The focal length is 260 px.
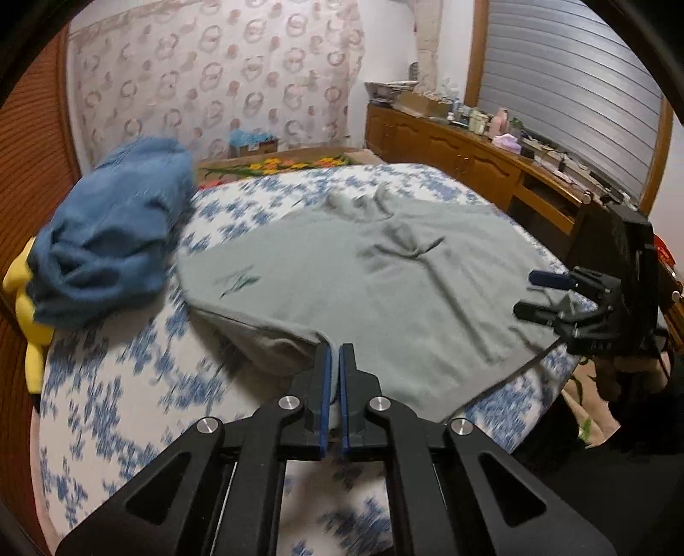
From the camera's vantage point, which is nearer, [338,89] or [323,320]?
[323,320]

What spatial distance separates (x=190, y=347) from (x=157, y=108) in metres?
2.046

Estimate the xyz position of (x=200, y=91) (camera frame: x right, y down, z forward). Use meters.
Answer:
(-0.959, -1.395, 1.308)

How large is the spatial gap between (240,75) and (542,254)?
2071mm

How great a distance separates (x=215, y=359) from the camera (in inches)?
6.81

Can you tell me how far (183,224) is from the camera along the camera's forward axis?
0.297 meters

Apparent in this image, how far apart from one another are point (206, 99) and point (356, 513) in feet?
7.089

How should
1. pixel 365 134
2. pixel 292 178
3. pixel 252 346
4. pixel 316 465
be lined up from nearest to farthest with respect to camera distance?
pixel 316 465, pixel 252 346, pixel 292 178, pixel 365 134

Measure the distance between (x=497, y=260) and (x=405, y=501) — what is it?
308 mm

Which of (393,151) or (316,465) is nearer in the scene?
(316,465)

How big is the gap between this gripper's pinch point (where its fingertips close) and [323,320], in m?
0.070

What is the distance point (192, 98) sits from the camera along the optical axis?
1.311 metres

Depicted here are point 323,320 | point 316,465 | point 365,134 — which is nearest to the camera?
point 316,465

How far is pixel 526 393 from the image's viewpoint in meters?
0.161

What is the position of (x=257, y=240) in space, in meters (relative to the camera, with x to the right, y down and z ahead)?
(-0.082, -0.050, 0.269)

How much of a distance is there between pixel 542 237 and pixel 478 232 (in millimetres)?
1305

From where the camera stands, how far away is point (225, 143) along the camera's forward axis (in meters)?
1.667

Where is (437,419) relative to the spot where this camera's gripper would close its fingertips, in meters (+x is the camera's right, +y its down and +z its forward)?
(0.063, 0.047, 0.011)

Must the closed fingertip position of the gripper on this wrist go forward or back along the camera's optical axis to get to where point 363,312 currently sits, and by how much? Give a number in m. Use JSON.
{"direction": "forward", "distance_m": 0.077}

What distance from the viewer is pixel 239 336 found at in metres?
0.158

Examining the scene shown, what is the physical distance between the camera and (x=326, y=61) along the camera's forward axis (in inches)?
58.87

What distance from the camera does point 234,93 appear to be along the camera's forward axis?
56.64 inches

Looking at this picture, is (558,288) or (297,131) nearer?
(558,288)

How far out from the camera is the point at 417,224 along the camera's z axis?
0.987ft

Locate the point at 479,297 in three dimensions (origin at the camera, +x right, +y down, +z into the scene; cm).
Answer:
(13.8, 1.0, 22.7)

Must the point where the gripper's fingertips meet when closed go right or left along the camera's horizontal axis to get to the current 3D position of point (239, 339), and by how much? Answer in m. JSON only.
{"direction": "left", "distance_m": 0.061}

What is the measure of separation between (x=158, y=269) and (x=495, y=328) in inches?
11.90
